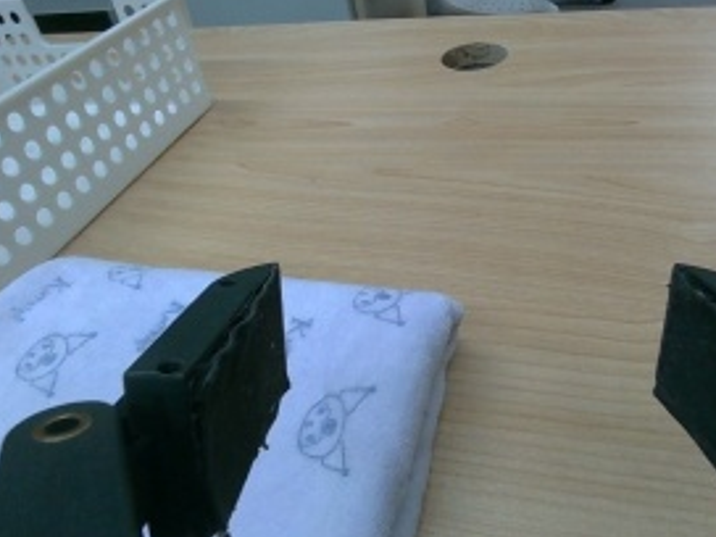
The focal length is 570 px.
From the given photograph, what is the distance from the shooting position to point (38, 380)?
217mm

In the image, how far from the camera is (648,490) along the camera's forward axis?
0.163 meters

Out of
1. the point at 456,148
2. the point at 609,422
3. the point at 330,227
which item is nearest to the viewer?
the point at 609,422

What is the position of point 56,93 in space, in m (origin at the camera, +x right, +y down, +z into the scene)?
(-0.152, -0.089, 0.308)

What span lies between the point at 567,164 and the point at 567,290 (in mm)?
94

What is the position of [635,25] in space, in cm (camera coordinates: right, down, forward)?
(20.9, -18.4, 40.6)

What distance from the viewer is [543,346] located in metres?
0.211

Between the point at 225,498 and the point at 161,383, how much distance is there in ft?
0.059

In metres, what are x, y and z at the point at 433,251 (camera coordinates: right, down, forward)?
(0.035, -0.008, 0.264)

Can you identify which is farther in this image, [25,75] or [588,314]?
[25,75]

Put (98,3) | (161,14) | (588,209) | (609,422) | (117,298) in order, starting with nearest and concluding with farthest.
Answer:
(609,422)
(117,298)
(588,209)
(161,14)
(98,3)

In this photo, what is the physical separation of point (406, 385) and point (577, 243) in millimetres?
121

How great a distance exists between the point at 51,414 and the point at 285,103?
0.369 meters

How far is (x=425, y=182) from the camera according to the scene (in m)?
0.306

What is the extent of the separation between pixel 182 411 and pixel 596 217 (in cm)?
23.4

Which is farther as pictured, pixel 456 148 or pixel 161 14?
pixel 161 14

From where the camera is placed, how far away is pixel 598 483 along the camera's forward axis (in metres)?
0.168

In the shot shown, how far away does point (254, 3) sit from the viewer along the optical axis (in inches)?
59.23

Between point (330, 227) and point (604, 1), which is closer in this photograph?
point (330, 227)

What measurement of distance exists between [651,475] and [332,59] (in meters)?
0.388

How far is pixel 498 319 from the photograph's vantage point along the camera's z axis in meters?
0.225

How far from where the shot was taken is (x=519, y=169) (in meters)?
0.298

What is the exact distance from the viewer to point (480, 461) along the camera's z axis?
0.601ft
